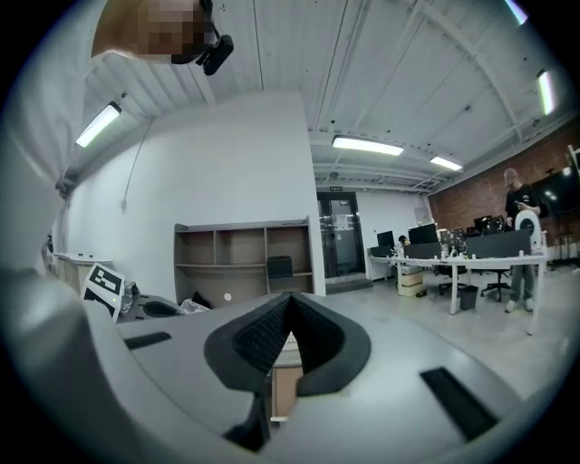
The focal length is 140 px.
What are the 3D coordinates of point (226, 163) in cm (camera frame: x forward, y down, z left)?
(89.0, -47.0, 50.0)

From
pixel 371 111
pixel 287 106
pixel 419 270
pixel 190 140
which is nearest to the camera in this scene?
pixel 190 140

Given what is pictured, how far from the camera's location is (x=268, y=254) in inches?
32.00

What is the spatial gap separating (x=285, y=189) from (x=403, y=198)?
4.684m

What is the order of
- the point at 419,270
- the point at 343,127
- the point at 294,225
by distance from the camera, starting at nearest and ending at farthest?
the point at 294,225, the point at 343,127, the point at 419,270

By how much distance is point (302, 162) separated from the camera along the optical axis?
0.952 metres

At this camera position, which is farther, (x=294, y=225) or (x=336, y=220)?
(x=336, y=220)

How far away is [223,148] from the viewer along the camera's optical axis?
91.0 cm

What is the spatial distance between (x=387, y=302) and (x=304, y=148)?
8.998 feet

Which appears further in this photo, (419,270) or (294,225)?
(419,270)

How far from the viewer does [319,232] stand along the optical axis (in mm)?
877

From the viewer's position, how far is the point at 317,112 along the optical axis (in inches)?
60.94

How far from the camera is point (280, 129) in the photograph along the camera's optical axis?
99.2 cm

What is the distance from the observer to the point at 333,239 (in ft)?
11.461

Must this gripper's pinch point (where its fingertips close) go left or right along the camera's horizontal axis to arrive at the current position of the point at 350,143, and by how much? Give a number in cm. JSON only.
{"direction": "right", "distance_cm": 72.4}

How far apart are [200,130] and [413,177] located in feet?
14.520

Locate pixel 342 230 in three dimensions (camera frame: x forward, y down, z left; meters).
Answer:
(3.554, 0.086, -1.288)

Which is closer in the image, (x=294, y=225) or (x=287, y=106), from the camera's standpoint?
(x=294, y=225)

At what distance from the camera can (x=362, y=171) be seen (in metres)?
2.738

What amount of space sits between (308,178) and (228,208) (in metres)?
0.582

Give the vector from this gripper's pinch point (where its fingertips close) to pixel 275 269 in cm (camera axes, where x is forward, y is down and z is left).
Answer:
(51.9, 14.6, 8.3)

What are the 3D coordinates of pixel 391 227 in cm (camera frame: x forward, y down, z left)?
(355.7, -1.2, -290.3)

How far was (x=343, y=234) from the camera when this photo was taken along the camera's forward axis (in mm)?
3537

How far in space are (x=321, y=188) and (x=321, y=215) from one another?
0.689m

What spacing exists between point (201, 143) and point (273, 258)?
43.61 inches

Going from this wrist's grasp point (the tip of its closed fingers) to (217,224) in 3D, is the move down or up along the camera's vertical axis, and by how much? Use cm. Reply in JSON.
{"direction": "up", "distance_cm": 7.3}

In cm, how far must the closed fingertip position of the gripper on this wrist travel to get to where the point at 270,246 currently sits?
73.2
